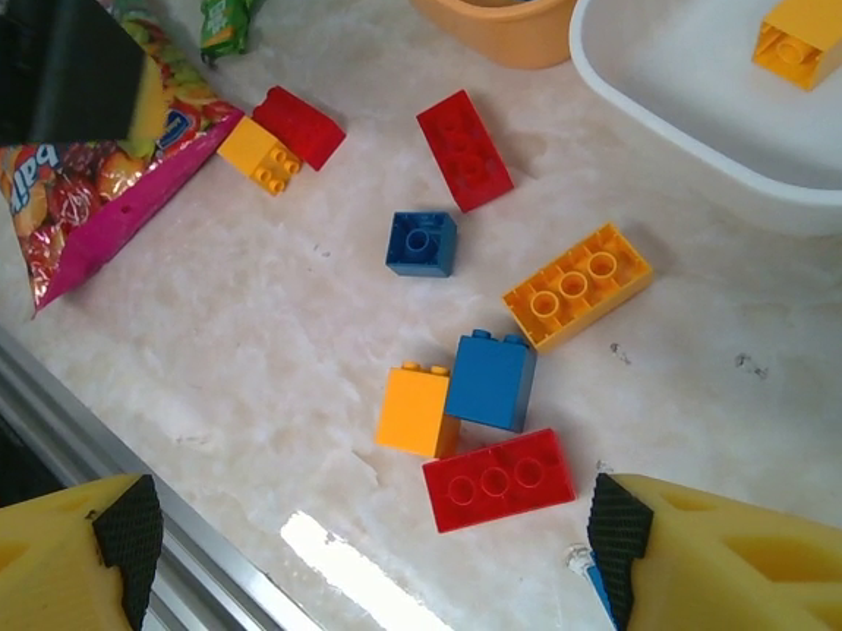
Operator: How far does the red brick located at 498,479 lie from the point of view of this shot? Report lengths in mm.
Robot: That's 260 mm.
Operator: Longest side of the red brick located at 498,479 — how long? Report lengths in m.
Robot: I'd guess 0.065 m.
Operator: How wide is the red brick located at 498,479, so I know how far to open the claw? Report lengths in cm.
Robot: 3.1 cm
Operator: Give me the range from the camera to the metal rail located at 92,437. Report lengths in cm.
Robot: Looks like 41.1 cm.
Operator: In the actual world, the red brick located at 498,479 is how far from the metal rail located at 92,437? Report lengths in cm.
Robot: Estimated: 30.0 cm.
